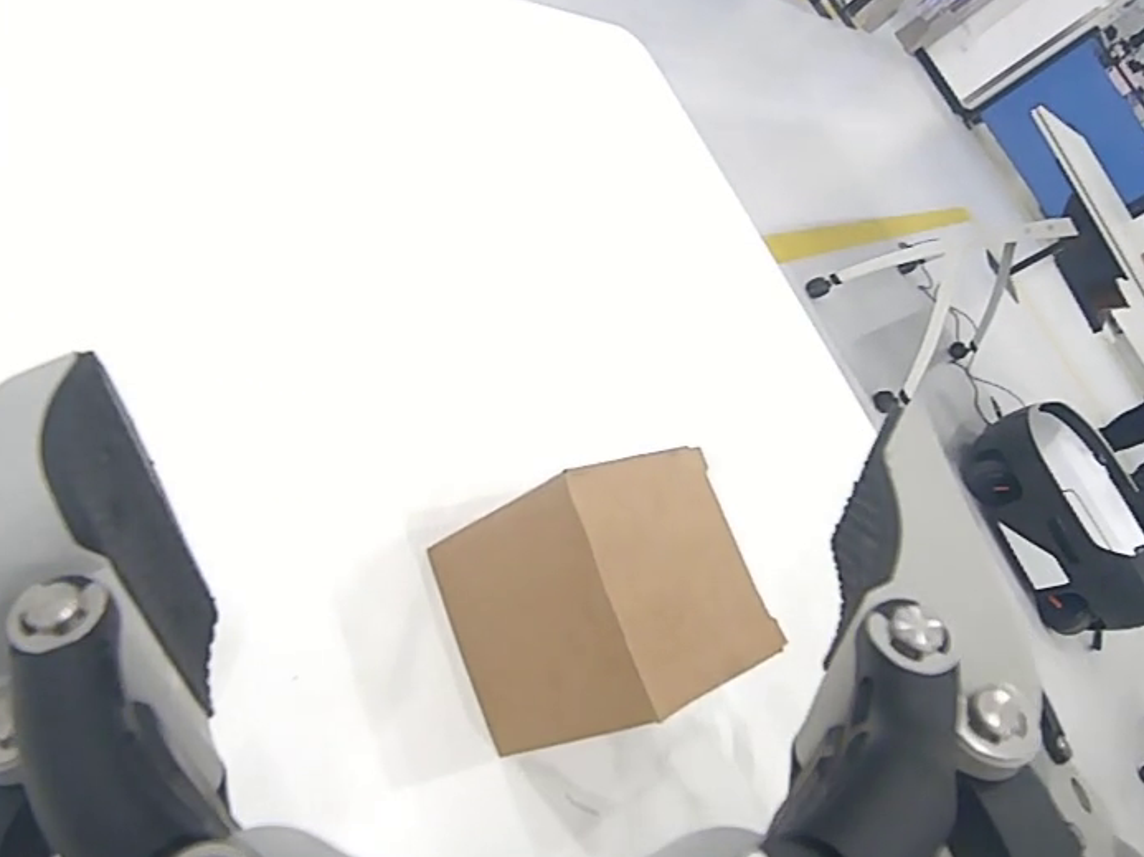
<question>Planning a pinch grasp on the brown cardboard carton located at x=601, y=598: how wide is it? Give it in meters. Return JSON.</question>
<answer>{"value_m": 0.108}</answer>
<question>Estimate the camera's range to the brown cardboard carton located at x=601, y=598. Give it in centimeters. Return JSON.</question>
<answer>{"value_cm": 24.7}</answer>
